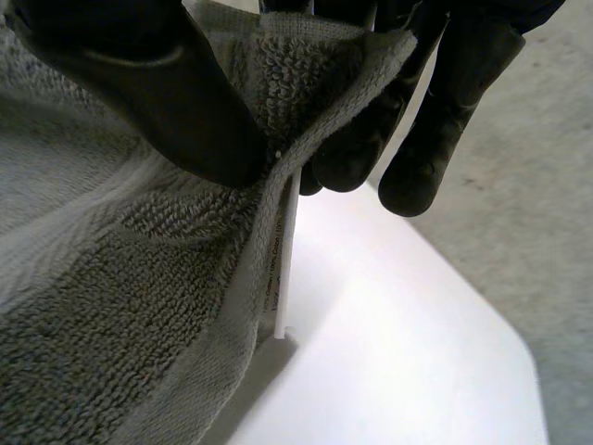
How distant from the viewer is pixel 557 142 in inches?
18.16

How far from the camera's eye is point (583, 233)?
0.47 m

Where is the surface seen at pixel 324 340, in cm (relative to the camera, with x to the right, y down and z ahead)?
(2.4, 9.2, 27.6)

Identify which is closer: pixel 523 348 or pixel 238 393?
pixel 238 393

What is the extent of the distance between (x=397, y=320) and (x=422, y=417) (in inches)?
3.69

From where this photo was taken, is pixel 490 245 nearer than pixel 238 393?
No

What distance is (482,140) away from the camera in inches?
19.71

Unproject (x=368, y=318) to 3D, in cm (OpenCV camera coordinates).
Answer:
(6.8, 8.9, 33.0)

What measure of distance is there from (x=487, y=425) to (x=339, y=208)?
0.880 ft

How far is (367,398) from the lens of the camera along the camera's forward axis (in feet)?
0.85

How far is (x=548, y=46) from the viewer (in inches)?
17.41

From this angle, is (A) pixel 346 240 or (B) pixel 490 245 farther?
(B) pixel 490 245

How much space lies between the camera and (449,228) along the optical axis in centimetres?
55.0

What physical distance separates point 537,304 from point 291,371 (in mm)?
451

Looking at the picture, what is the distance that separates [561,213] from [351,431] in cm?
42.7

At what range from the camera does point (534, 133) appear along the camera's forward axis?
47.1 centimetres

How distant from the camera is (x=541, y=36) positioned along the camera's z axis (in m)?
0.44

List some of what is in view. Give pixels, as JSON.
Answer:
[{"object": "cloth", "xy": [111, 277]}, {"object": "white label", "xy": [283, 260]}]
